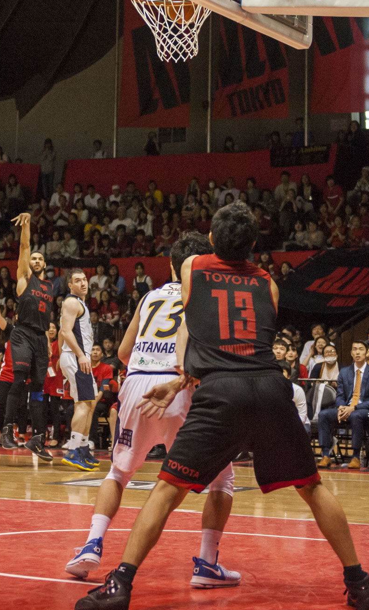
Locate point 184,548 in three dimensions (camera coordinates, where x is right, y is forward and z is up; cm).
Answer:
(0, 530, -156)

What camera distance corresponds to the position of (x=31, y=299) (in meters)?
10.0

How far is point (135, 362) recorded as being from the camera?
467 cm

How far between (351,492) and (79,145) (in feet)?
58.2

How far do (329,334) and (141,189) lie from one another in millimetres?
8451

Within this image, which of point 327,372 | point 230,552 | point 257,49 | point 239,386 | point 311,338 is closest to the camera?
point 239,386

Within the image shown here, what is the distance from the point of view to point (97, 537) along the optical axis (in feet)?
13.9

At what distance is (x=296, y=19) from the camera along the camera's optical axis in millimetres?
6398

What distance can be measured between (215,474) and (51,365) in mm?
9395

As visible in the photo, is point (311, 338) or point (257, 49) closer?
point (311, 338)

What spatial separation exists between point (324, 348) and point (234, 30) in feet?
34.1

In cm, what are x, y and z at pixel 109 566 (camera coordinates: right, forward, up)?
(-43, 467, -148)

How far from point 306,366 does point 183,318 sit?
860cm

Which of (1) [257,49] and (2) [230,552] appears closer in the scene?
(2) [230,552]

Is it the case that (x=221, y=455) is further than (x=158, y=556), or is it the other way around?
(x=158, y=556)

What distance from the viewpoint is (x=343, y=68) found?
17.9m

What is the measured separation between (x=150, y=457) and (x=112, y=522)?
552 cm

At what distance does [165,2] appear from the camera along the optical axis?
296 inches

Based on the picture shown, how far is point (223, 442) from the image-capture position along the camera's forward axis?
3.69 meters

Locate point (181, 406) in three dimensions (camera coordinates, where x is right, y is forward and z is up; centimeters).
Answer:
(-1, 453, -56)

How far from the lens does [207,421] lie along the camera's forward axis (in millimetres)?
3680

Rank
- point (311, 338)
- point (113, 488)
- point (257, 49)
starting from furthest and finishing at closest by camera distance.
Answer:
point (257, 49) > point (311, 338) > point (113, 488)

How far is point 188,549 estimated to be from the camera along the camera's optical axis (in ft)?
17.3
